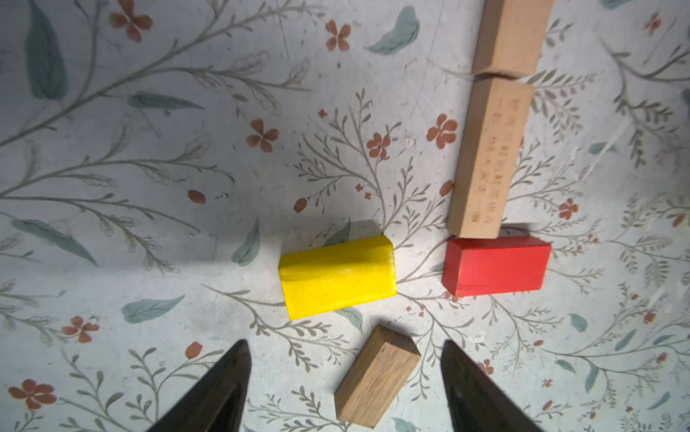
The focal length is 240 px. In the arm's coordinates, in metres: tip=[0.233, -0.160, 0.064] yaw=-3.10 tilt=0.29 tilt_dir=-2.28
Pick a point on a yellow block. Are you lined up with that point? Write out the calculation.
Yellow block: pixel (339, 276)
Going straight down, the gripper lands at: (331, 301)
Gap right in the image ~ 0.005 m
Gap up in the image ~ 0.014 m
Image right, in the arm's axes = (cos(yaw), sin(yaw)) = (cos(-3.10), sin(-3.10)) = (-0.999, -0.042)
Image up, in the arm's axes = (-sin(yaw), cos(yaw)) = (0.042, -0.999)
Move = gap right * image right + gap up * image up = 0.005 * (-0.999, -0.042) + 0.014 * (0.042, -0.999) = (-0.004, -0.014) m
Goal = tip + move = (0.233, -0.160) + (-0.004, -0.014) = (0.229, -0.174) m
Length of the move = sqrt((-0.004)**2 + (-0.014)**2) = 0.015 m
Lined up (within 0.02 m)? 0.015 < 0.02, so yes
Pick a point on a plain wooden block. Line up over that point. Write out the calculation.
Plain wooden block: pixel (389, 357)
Going straight down, the gripper lands at: (331, 301)
Gap right in the image ~ 0.035 m
Gap up in the image ~ -0.041 m
Image right, in the arm's axes = (cos(yaw), sin(yaw)) = (cos(-3.10), sin(-3.10)) = (-0.999, -0.042)
Image up, in the arm's axes = (-sin(yaw), cos(yaw)) = (0.042, -0.999)
Move = gap right * image right + gap up * image up = 0.035 * (-0.999, -0.042) + (-0.041) * (0.042, -0.999) = (-0.037, 0.039) m
Goal = tip + move = (0.233, -0.160) + (-0.037, 0.039) = (0.196, -0.121) m
Length of the move = sqrt((-0.037)**2 + 0.039**2) = 0.054 m
Lined up already (within 0.02 m)? 0.054 >= 0.02, so no
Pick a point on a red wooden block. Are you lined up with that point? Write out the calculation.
Red wooden block: pixel (501, 264)
Going straight down, the gripper lands at: (331, 301)
Gap right in the image ~ 0.101 m
Gap up in the image ~ 0.012 m
Image right, in the arm's axes = (cos(yaw), sin(yaw)) = (cos(-3.10), sin(-3.10)) = (-0.999, -0.042)
Image up, in the arm's axes = (-sin(yaw), cos(yaw)) = (0.042, -0.999)
Move = gap right * image right + gap up * image up = 0.101 * (-0.999, -0.042) + 0.012 * (0.042, -0.999) = (-0.100, -0.016) m
Goal = tip + move = (0.233, -0.160) + (-0.100, -0.016) = (0.133, -0.176) m
Length of the move = sqrt((-0.100)**2 + (-0.016)**2) = 0.101 m
Lined up (within 0.02 m)? 0.101 >= 0.02, so no
